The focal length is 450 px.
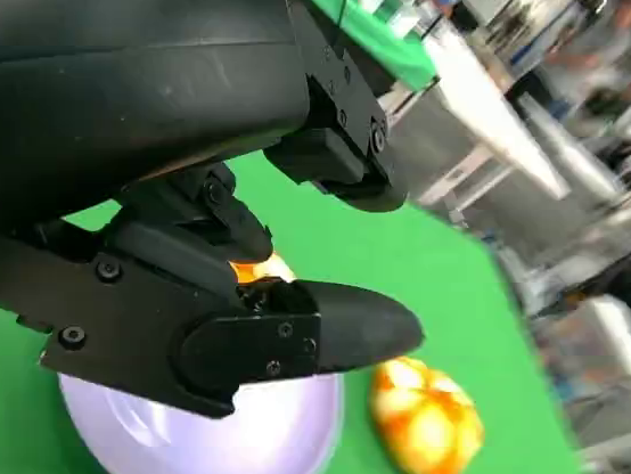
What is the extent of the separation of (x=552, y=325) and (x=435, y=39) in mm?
1320

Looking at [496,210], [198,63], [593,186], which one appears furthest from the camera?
[496,210]

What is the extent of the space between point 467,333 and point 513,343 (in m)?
0.105

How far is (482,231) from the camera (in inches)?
115.40

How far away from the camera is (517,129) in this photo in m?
1.507

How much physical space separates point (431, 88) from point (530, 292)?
1953 millimetres

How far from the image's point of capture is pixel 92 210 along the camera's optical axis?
0.327m

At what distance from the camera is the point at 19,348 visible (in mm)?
243

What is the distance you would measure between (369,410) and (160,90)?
14.28 inches

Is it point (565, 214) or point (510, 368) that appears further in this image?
point (565, 214)

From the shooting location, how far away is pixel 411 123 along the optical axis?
3.137 metres

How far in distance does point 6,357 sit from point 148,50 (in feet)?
0.796

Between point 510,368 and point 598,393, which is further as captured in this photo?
point 598,393

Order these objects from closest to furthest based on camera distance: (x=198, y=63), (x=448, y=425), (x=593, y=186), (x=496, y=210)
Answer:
1. (x=198, y=63)
2. (x=448, y=425)
3. (x=593, y=186)
4. (x=496, y=210)

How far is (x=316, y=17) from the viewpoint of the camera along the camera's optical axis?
2.981ft

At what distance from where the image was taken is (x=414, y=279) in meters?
0.559

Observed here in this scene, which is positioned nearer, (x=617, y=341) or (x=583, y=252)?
(x=617, y=341)

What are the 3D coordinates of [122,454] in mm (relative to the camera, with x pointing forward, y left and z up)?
(230, 100, -113)

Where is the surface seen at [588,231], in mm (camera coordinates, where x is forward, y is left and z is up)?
(2615, -1607, 31)

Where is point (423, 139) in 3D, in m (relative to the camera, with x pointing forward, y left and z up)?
(3.083, -0.736, 0.668)

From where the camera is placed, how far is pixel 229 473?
10.43 inches

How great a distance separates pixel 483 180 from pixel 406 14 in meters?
2.228

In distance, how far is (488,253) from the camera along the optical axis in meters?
0.767
